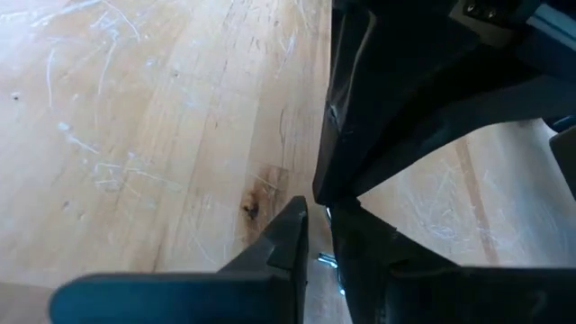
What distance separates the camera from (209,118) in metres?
0.096

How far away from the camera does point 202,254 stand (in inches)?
3.02

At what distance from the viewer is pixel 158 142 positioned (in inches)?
3.43

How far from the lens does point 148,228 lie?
0.072 m

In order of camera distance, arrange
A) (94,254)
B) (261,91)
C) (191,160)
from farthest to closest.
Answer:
(261,91), (191,160), (94,254)

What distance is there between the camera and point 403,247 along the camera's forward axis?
0.213 ft

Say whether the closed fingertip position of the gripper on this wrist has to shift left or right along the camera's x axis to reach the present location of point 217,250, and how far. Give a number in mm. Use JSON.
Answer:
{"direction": "left", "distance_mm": 29}

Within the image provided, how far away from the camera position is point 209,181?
8.6 cm

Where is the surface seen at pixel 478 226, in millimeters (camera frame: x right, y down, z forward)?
(89, 31, 135)

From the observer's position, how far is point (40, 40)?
0.280 ft

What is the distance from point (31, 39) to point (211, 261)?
83mm

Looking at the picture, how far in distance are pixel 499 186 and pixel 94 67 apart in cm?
19.2

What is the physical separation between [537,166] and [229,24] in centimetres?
20.3

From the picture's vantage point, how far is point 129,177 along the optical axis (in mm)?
79

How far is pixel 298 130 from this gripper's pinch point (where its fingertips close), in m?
0.031

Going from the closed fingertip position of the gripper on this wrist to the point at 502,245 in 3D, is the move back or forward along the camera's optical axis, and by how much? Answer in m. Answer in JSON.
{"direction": "forward", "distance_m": 0.027}

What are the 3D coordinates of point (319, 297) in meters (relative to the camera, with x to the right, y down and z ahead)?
(0.009, 0.041, 0.086)

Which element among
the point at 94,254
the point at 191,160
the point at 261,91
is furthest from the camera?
the point at 261,91

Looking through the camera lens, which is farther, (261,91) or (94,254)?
(261,91)

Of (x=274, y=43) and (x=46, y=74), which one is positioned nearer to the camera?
(x=46, y=74)

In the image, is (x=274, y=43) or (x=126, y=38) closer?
(x=126, y=38)

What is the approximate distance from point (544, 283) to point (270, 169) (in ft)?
0.242

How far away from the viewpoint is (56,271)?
0.209ft

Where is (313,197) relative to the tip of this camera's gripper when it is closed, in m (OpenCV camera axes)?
(-0.001, -0.006, -0.008)

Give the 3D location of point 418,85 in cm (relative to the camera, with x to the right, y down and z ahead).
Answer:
(3.1, -1.8, 6.8)

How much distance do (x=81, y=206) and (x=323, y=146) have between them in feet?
0.214

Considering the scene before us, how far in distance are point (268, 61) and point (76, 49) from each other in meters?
0.066
